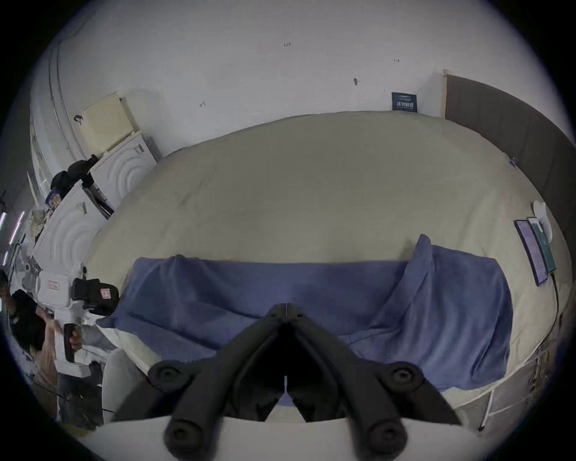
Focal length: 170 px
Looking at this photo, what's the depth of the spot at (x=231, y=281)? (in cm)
About 21.7 cm.
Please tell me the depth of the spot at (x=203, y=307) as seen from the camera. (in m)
Estimated at 0.189 m.
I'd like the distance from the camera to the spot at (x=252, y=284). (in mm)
Approximately 210 mm.
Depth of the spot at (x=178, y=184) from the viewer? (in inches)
About 20.3 in.
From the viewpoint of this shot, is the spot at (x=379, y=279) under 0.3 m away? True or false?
True.
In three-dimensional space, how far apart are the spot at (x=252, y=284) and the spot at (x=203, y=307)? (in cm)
Roughly 7.2 cm.
